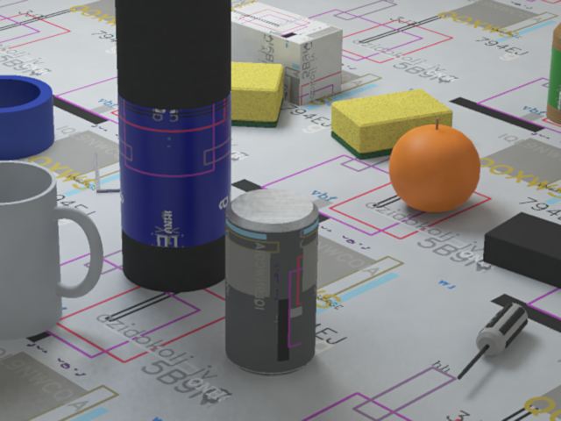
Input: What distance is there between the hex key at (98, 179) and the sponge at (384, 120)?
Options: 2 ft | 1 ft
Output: 1 ft
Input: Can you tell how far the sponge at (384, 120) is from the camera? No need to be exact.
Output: 5 ft
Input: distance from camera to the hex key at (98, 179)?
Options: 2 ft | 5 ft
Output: 5 ft
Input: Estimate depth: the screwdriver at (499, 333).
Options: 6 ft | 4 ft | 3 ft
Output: 4 ft
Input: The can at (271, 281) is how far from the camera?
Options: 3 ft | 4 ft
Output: 4 ft
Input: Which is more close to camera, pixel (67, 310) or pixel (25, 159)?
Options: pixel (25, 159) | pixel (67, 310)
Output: pixel (67, 310)
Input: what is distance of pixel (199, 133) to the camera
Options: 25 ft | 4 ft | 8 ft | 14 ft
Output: 4 ft
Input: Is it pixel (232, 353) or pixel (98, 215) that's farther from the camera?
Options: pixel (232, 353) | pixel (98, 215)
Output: pixel (98, 215)
